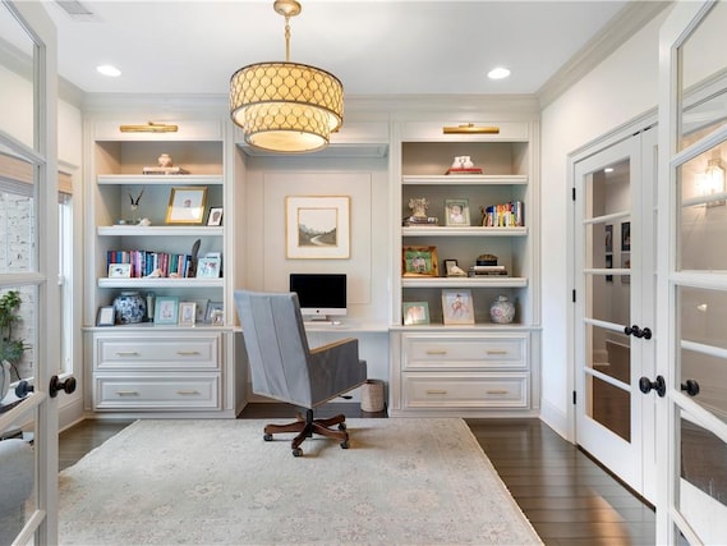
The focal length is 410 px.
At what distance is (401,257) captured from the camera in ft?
11.7

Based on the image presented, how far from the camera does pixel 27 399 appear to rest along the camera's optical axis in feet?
3.42

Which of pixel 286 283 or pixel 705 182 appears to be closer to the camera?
pixel 705 182

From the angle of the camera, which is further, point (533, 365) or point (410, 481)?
point (533, 365)

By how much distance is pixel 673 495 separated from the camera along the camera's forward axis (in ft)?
3.76

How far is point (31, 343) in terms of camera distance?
3.52ft

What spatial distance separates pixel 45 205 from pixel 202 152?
9.35 ft

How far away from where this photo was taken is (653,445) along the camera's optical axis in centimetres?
217

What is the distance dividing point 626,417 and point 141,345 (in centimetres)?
349

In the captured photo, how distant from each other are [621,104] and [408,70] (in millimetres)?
1382

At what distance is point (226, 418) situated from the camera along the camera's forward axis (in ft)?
11.1

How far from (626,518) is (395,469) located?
1.20 meters

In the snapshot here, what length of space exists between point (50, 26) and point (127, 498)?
2.20m

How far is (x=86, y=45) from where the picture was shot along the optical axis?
2.58 meters

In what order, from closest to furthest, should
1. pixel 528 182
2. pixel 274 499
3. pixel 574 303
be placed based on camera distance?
pixel 274 499 → pixel 574 303 → pixel 528 182

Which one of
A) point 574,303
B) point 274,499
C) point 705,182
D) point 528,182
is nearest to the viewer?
point 705,182

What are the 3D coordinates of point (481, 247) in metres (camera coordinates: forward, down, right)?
(3.86, -0.24, 1.09)

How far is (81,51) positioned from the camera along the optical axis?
266cm

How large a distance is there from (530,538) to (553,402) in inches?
61.3

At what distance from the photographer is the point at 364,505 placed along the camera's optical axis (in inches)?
84.2

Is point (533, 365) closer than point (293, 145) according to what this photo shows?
No

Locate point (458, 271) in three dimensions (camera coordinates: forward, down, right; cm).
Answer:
(368, -1, 84)

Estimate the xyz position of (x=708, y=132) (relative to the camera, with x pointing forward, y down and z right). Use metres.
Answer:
(1.04, -0.35, 0.86)
